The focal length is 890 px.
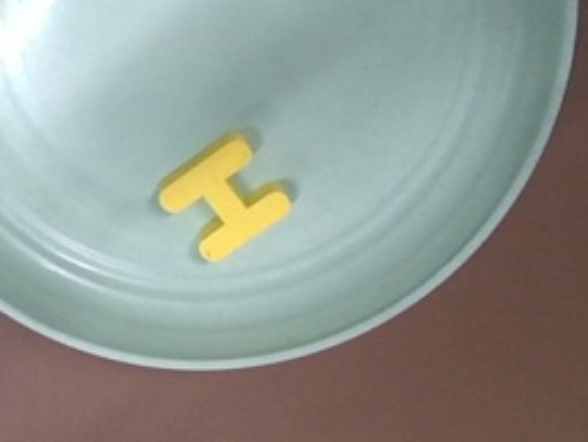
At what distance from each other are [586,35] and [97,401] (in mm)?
195

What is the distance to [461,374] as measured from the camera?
0.313 m

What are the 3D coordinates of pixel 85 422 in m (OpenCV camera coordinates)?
(-0.072, 0.069, 0.302)

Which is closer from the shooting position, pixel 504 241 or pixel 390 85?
pixel 390 85

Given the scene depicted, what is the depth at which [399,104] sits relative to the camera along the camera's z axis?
27.0 centimetres

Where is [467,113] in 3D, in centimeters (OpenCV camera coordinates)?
(5.0, -3.2, 26.9)

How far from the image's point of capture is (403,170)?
276 mm

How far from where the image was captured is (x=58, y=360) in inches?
11.52

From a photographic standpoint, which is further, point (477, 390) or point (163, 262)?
point (477, 390)

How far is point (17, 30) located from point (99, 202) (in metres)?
0.058

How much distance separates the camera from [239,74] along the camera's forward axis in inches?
10.31

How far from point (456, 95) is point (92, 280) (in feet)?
0.404

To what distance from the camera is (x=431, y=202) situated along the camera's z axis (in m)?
0.275

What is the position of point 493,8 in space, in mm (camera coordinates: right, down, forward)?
(55, -60, 258)

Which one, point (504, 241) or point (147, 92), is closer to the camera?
point (147, 92)

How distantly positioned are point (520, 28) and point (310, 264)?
9.3 cm

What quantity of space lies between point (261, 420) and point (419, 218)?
91 millimetres

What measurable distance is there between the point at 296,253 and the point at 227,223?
0.083ft

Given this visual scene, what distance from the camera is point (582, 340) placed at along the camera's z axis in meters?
0.314

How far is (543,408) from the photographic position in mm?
321

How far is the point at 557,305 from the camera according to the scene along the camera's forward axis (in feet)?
1.011
